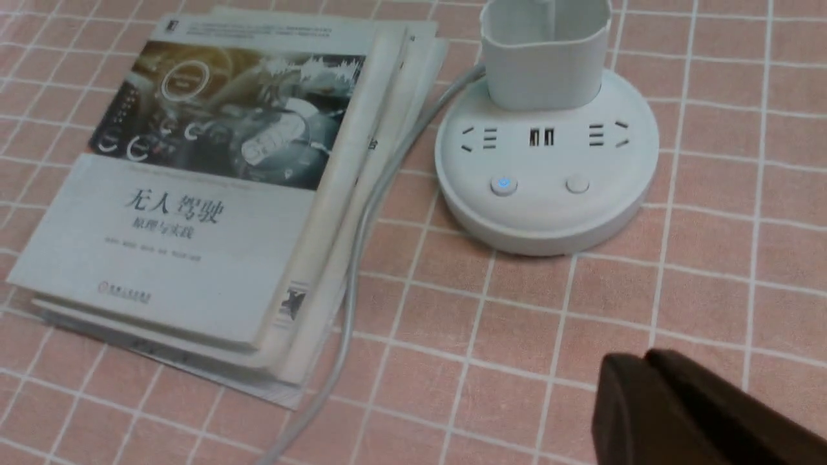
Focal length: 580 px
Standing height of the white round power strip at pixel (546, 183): 35 millimetres
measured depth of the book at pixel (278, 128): 392 millimetres
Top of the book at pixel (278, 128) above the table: 46 millimetres
